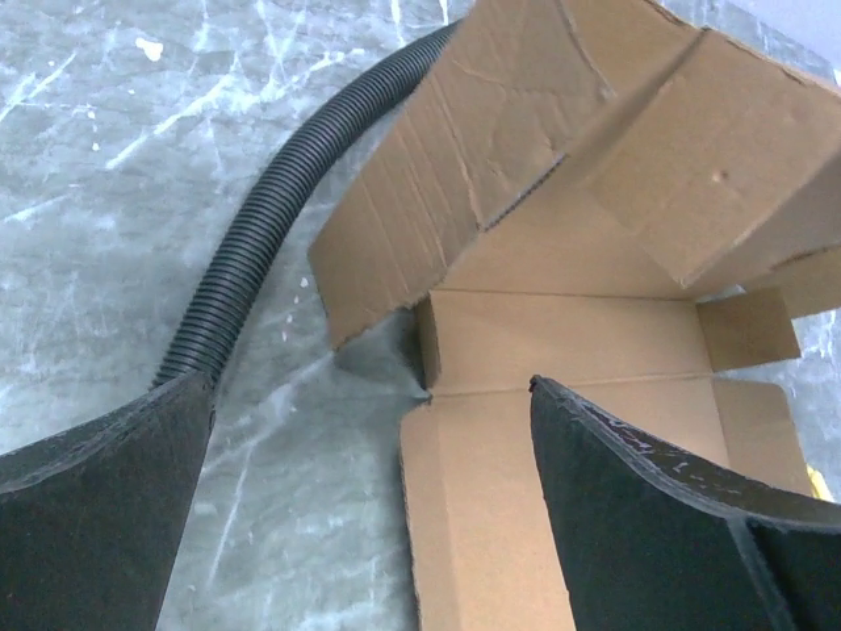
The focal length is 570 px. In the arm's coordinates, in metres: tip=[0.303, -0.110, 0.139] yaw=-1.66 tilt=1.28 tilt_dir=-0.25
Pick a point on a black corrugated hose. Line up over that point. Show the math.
Black corrugated hose: pixel (218, 309)
Going straight down, the gripper lands at: (242, 439)
Gap right in the picture ≈ -0.021 m
Gap up in the picture ≈ 0.049 m
Picture right, in the arm's axes = (cos(yaw), sin(yaw)) = (cos(-1.66), sin(-1.66)) = (-0.089, -0.996)
Picture up, in the arm's axes = (-sin(yaw), cos(yaw)) = (0.996, -0.089)
Move = gap right × picture right + gap up × picture up = -0.021 × (-0.089, -0.996) + 0.049 × (0.996, -0.089) = (0.051, 0.017) m
Target = tip + move = (0.303, -0.110) + (0.051, 0.017) = (0.354, -0.093) m
Length of the move = √(0.051² + 0.017²) = 0.054 m
Lined up to begin with (within 0.02 m)? 0.054 ≥ 0.02, so no
